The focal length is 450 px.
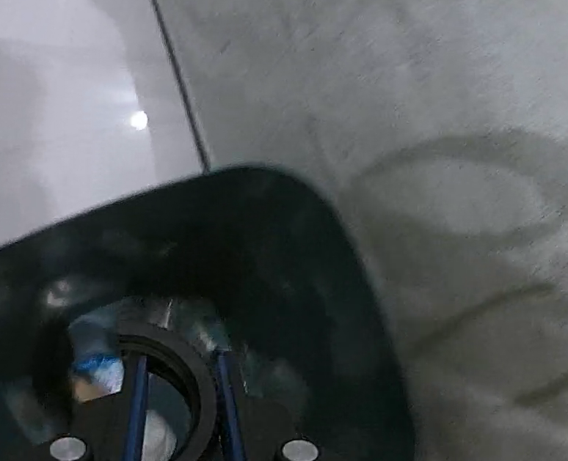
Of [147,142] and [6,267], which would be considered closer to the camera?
[6,267]

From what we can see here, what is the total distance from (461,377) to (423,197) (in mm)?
85

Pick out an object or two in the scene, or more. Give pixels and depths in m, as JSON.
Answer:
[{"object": "open dark teal trash bin", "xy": [361, 307], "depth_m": 0.259}]

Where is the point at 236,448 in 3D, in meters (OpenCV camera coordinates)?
(-0.008, 0.043, 0.081)

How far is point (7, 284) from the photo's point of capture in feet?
0.65

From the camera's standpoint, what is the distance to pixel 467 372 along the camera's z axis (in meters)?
0.19

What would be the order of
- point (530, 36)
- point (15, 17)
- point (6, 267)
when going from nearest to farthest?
1. point (530, 36)
2. point (6, 267)
3. point (15, 17)

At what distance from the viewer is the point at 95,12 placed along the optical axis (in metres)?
0.55

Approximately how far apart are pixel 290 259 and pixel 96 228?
5.31 inches

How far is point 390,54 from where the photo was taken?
198 mm

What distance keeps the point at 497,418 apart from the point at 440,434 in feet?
0.14

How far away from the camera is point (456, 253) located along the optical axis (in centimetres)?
19.0

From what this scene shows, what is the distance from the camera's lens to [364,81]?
21.4cm

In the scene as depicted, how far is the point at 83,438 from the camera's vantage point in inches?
2.99

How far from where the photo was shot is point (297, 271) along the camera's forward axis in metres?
0.30

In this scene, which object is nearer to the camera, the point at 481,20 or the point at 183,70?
the point at 481,20

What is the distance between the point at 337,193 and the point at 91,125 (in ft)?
1.24

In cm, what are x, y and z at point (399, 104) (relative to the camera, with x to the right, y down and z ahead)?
(5.6, -5.8, 20.0)
